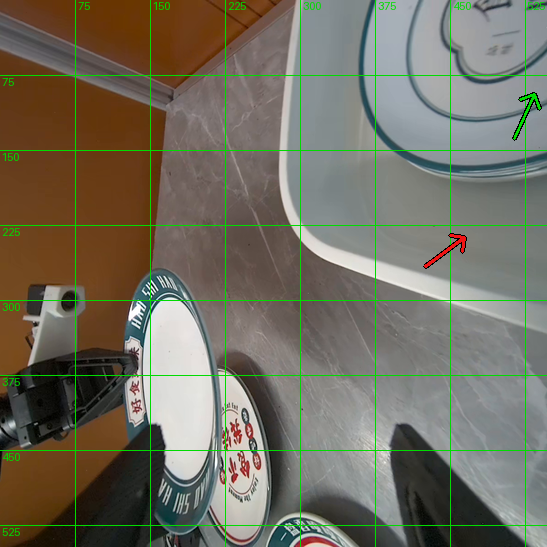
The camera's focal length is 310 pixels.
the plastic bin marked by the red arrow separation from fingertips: 188 mm
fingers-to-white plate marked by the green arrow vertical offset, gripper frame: up by 90 mm
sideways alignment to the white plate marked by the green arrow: right by 143 mm
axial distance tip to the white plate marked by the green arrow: 125 mm
